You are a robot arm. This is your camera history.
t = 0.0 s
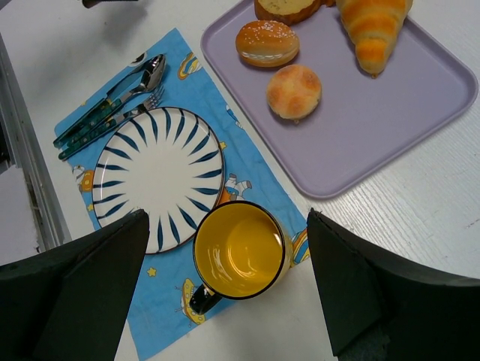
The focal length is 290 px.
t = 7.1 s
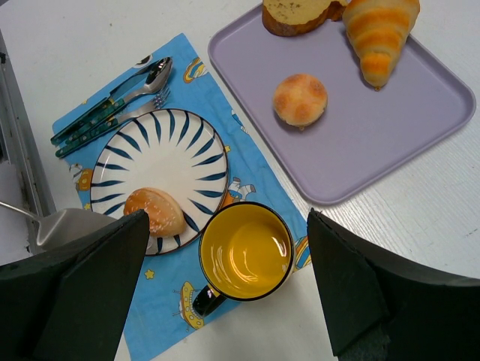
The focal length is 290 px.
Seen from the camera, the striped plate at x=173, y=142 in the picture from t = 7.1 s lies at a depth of 409 millimeters.
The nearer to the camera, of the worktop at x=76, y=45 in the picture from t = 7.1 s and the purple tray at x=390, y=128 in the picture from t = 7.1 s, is the purple tray.
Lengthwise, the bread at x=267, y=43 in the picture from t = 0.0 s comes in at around 81 millimeters.
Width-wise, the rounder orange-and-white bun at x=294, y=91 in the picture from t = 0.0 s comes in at 64 millimeters.
